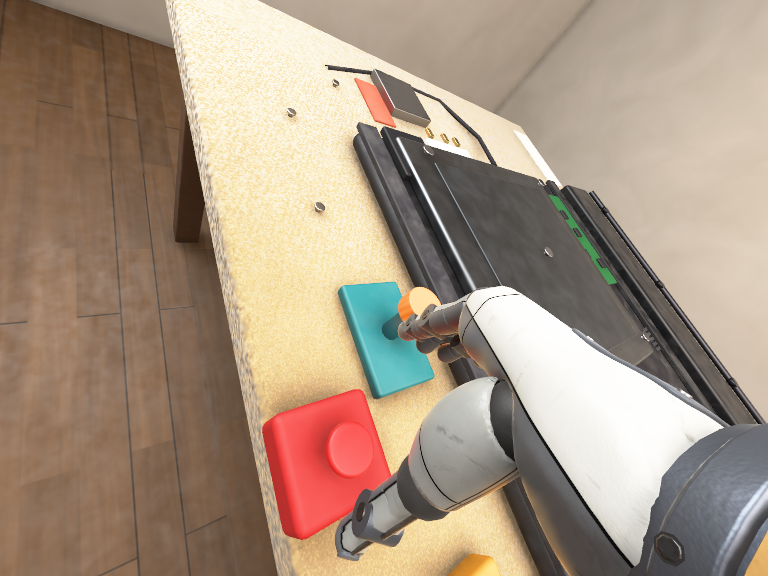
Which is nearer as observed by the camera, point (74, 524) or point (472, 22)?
point (74, 524)

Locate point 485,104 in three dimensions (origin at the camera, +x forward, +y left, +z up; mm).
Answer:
(2580, -832, 1504)

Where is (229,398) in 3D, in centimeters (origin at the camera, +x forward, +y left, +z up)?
(93.7, 46.0, -32.9)

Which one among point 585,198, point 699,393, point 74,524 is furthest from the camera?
point 585,198

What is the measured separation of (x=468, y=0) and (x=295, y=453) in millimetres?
2450

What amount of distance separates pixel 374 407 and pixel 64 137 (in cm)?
142.6

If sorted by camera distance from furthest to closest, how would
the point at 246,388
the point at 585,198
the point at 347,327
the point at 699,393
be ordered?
1. the point at 585,198
2. the point at 699,393
3. the point at 347,327
4. the point at 246,388

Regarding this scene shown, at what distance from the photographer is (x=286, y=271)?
37.3 cm

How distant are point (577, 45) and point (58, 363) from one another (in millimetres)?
3156

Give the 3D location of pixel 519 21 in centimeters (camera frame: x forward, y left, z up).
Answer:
(204.4, -88.0, 173.1)

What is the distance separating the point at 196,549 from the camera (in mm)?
749

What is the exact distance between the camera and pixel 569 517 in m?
0.062

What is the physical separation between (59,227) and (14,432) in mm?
564

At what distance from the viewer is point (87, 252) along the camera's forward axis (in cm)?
92.9

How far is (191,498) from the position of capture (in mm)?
788

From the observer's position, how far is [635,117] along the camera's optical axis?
1952mm

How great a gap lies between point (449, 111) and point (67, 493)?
1339 millimetres

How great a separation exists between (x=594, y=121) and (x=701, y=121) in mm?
550

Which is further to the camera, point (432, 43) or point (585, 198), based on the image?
point (432, 43)

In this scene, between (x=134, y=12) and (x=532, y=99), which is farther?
(x=532, y=99)

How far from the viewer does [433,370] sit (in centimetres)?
41.8

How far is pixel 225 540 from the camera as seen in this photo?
78.3 cm

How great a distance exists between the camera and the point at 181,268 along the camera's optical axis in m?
1.048
